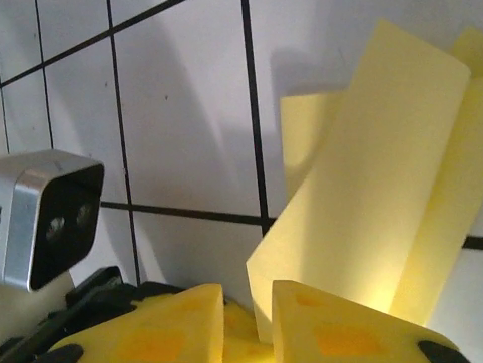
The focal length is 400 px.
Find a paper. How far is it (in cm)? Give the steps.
Position in the image: (341, 240)
Opposite edges: (309, 172), (416, 231)
Span in pixels = √((416 - 309)² + (231 - 172)²) = 122 px
Actual span ≈ 3.6 cm
Distance from the camera = focal length × actual span / span in pixels = 400 × 3.6 / 122 = 11.8 cm
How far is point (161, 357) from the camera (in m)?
0.062
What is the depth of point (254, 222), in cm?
16.4
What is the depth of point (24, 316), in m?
0.153
